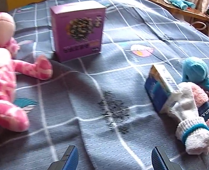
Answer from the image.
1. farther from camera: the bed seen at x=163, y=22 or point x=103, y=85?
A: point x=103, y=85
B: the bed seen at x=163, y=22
B
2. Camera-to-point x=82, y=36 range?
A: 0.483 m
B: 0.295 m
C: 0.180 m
B
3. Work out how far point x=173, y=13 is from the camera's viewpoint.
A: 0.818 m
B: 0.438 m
A
